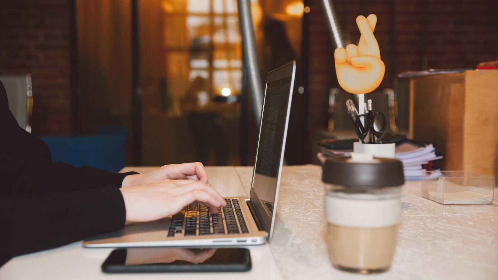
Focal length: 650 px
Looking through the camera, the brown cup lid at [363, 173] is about 0.692 m away.
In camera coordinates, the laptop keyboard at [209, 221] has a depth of 0.885 m.
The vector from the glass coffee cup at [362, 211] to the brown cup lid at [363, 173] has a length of 0.043 m.
